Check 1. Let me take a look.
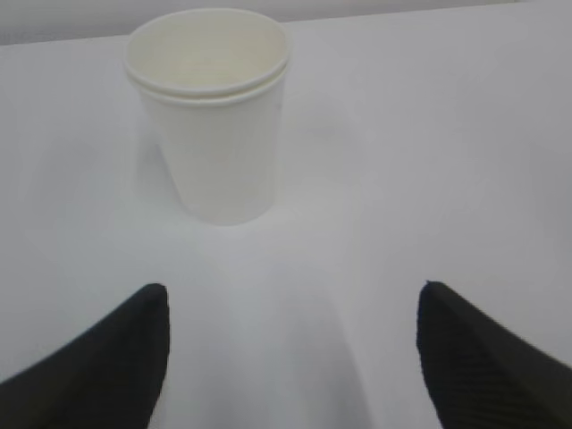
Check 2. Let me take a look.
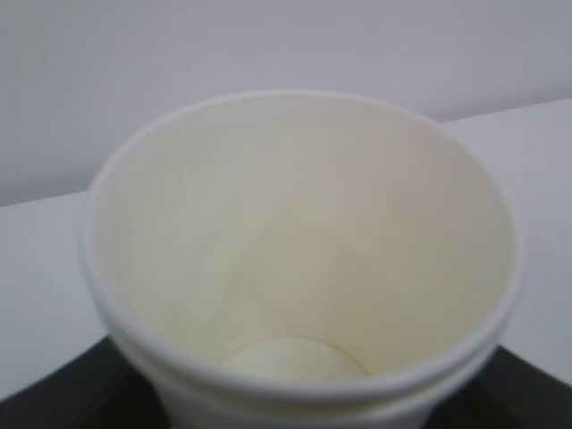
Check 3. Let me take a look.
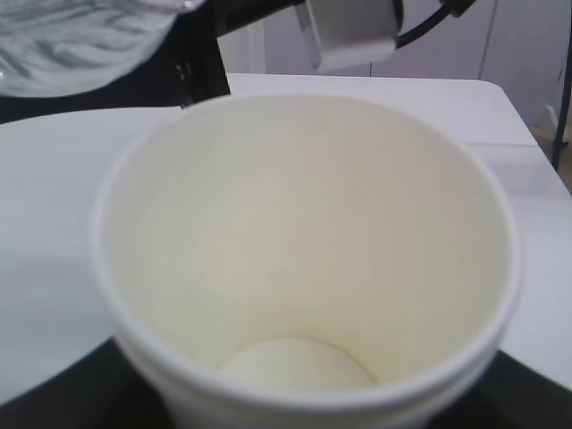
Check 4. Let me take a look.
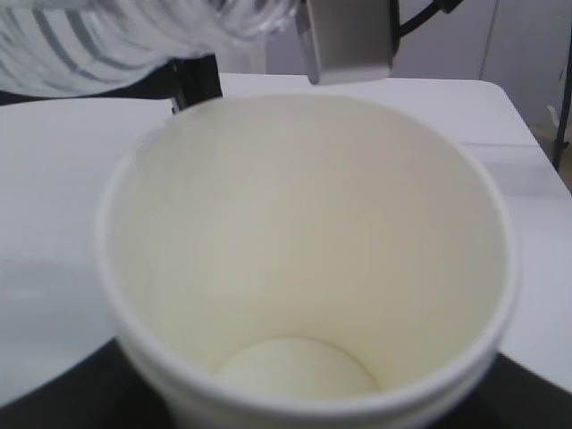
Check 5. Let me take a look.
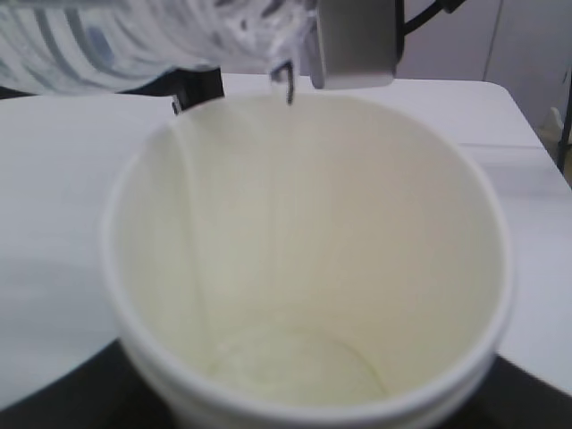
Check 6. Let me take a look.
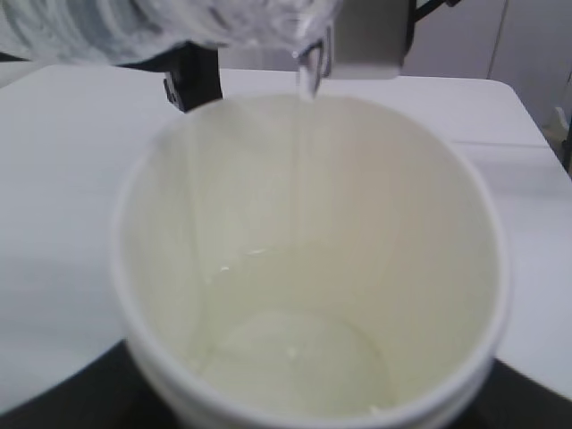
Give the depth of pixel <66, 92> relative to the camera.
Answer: around 20.3 inches
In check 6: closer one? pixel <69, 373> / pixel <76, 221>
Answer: pixel <69, 373>
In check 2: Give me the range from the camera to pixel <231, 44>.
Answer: around 12.0 inches
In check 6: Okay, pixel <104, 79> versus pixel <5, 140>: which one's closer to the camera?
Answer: pixel <5, 140>
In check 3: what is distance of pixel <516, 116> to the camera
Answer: around 17.3 inches
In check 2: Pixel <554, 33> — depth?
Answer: around 16.0 inches
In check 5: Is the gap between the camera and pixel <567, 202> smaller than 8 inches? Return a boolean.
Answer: false
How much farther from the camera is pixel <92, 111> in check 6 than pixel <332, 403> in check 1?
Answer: 11.8 inches
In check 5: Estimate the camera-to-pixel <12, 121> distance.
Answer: around 18.2 inches
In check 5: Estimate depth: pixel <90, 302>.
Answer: around 9.7 inches
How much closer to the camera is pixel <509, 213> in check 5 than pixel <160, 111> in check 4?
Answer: 6.7 inches
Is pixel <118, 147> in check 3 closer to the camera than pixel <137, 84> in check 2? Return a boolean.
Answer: false
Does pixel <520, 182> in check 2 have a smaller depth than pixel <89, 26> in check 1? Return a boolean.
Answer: true
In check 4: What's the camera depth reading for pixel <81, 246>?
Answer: around 11.4 inches
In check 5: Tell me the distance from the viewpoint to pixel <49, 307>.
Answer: around 9.6 inches
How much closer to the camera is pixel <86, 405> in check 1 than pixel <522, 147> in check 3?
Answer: 12.3 inches
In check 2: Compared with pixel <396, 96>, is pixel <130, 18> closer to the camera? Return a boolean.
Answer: true
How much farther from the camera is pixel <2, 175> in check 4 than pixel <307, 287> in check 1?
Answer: 6.3 inches
